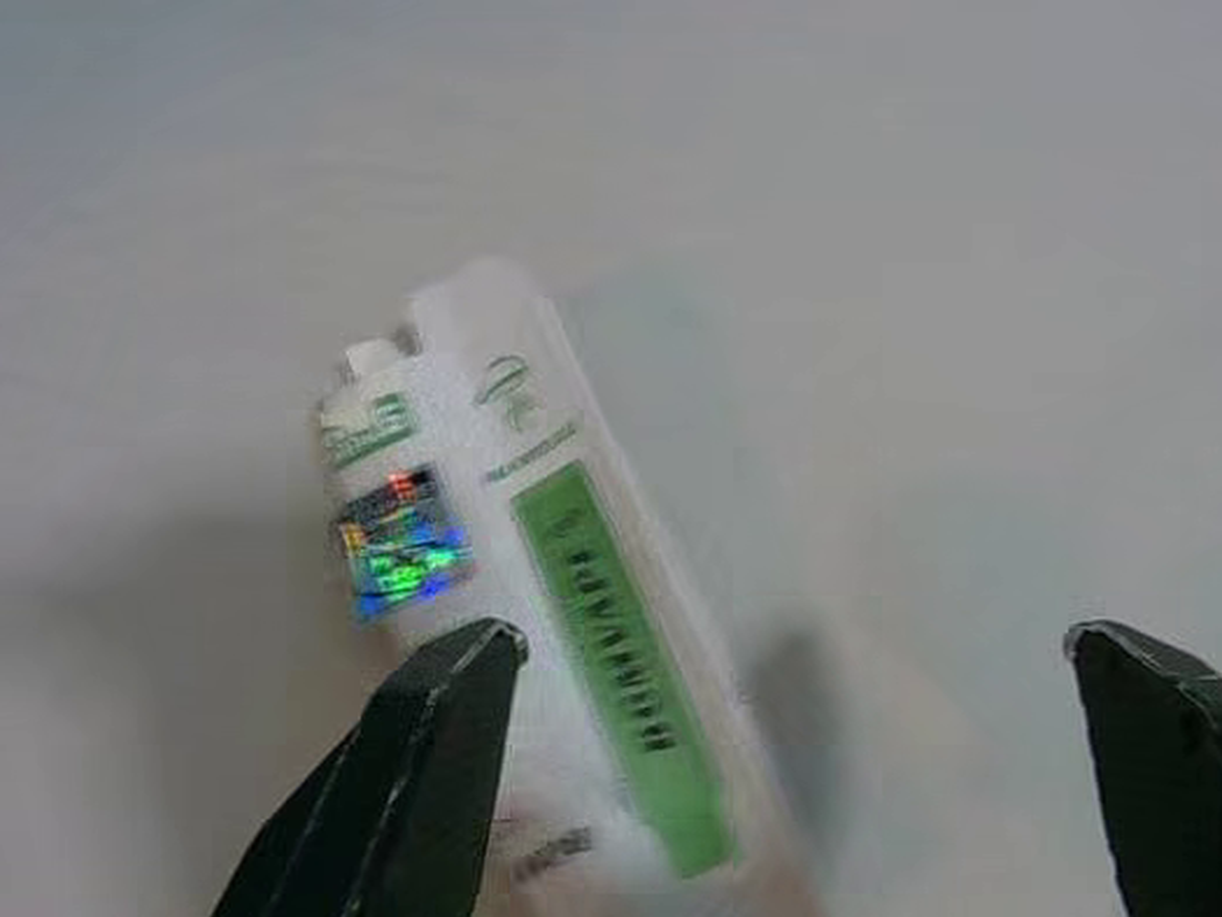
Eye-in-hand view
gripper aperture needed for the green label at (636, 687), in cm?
1.4
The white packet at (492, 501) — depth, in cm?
16.3
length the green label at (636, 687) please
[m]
0.070
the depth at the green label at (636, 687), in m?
0.152
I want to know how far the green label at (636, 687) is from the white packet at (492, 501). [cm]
4.2
